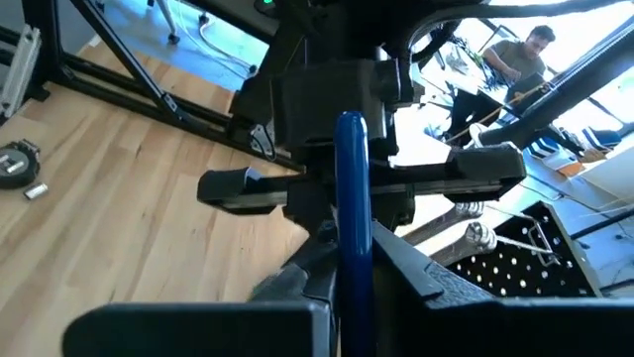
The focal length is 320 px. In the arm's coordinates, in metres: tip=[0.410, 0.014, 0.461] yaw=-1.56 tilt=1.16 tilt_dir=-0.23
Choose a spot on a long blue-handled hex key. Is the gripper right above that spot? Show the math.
Long blue-handled hex key: pixel (349, 170)
Going straight down, the gripper lands: below the image
Error right in the image ≈ -0.018 m
Error up in the image ≈ -0.001 m
Image right, in the arm's axes = (cos(yaw), sin(yaw)) = (cos(-1.56), sin(-1.56)) = (0.011, -1.000)
Image up, in the arm's axes = (-sin(yaw), cos(yaw)) = (1.000, 0.011)
Move = error right × image right + error up × image up = -0.018 × (0.011, -1.000) + (-0.001) × (1.000, 0.011) = (-0.001, 0.018) m
New position = tip + move = (0.410, 0.014) + (-0.001, 0.018) = (0.409, 0.032) m
Distance to move = √((-0.001)² + 0.018²) = 0.018 m
Lined up (within 0.02 m)? 0.018 < 0.02, so yes
